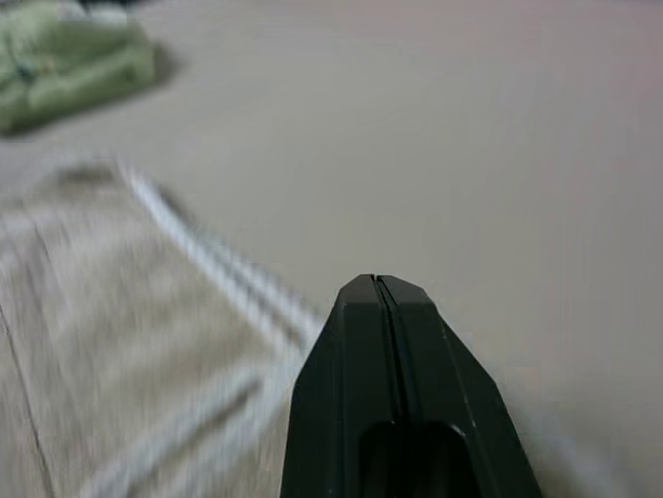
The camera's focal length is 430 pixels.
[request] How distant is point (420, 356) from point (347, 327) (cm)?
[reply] About 1.2cm, straight-line.
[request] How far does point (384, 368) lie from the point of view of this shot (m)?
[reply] Maybe 0.064m.
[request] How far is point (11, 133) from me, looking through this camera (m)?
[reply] The camera is 0.368m from point (11, 133).
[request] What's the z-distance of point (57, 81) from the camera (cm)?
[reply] It's about 38.3cm away.
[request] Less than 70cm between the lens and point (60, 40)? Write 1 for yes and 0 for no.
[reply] 1
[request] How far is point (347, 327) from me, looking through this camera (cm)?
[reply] Depth: 7.0cm.
